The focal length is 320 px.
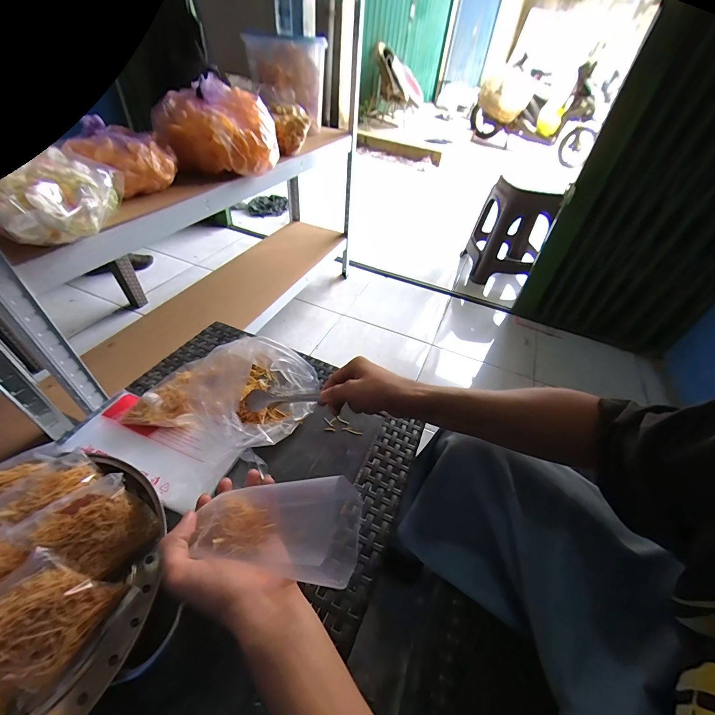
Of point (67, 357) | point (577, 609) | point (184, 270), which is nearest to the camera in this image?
point (577, 609)

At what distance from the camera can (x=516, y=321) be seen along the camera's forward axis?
4.921ft

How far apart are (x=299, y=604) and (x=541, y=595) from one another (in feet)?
1.038

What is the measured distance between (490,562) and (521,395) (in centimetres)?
24.9

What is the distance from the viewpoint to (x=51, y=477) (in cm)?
33.8

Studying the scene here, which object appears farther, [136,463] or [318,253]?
[318,253]

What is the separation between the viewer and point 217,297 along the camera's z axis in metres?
1.162

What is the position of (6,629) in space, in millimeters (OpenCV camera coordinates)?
(-282, 219, 261)

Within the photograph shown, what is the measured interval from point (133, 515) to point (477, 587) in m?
0.440

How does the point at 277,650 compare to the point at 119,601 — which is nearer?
the point at 277,650

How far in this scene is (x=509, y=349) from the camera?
4.617 feet

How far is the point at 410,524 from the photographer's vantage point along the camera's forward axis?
49.2 centimetres

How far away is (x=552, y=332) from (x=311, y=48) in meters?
1.419

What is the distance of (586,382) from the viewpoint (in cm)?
141.6

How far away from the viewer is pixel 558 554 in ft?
1.281

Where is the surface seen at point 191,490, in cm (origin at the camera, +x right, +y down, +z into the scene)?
(-19.7, 15.8, 38.7)

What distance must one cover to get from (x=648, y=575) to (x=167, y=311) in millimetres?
1216

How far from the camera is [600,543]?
381mm

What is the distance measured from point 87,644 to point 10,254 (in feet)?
1.557

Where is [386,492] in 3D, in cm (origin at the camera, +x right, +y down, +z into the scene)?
(3.8, 17.6, 42.5)

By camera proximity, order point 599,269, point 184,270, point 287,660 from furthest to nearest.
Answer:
point 184,270 > point 599,269 > point 287,660

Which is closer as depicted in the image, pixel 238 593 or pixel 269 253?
pixel 238 593

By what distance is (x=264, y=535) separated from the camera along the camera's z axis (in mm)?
302
